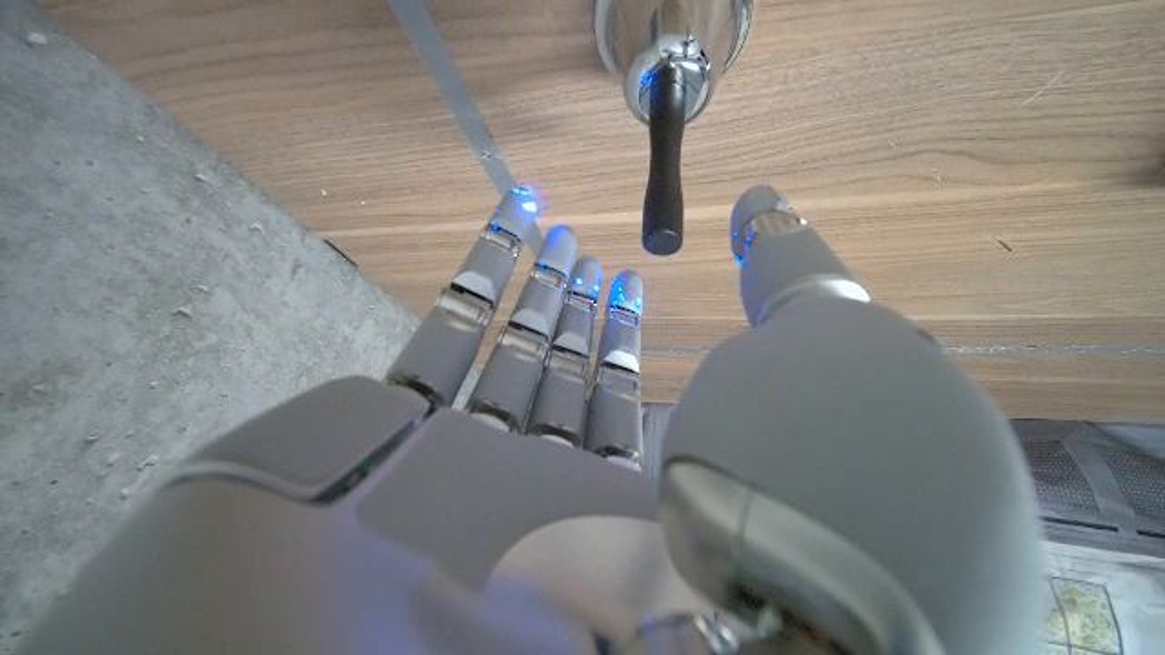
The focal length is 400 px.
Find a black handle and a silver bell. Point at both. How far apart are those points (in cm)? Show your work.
Black handle: pixel (665, 161), depth ≈ 15.9 cm
Silver bell: pixel (672, 28), depth ≈ 17.2 cm
Difference across the image ≈ 5.8 cm
Depth difference = 17.2 - 15.9 = 1.3 cm
Straight-line distance = √(difference across the image² + depth difference²) = √(5.8² + 1.3²) = 5.9 cm
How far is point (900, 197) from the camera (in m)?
0.28
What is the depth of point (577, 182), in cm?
30.3
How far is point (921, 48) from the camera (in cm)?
20.0
